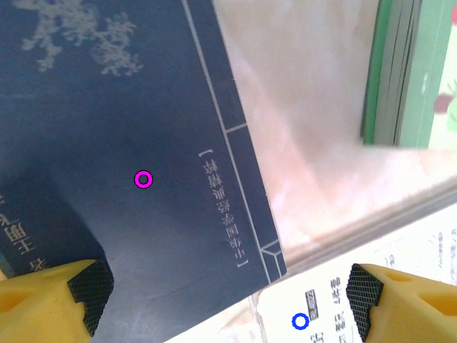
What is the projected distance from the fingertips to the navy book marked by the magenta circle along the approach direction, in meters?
0.012
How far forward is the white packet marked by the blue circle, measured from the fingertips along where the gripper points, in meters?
0.024
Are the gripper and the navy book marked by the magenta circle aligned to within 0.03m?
No.
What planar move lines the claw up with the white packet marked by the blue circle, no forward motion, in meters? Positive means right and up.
[0.037, -0.056]
